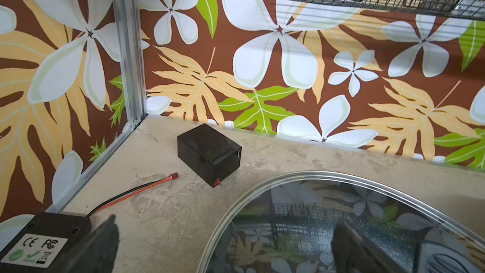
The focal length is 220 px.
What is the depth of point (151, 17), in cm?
47.6
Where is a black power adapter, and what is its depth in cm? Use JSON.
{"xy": [19, 257], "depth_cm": 22.8}
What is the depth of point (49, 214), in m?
0.274
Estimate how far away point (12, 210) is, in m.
0.293
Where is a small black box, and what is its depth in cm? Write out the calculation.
Pixel: (208, 154)
Edges: (187, 131), (232, 172)
Size in pixels = √((232 − 187)² + (172 − 131)²) = 61 px
True size ≈ 11.1 cm
Depth = focal length × true size / size in pixels = 220 × 11.1 / 61 = 40.0 cm
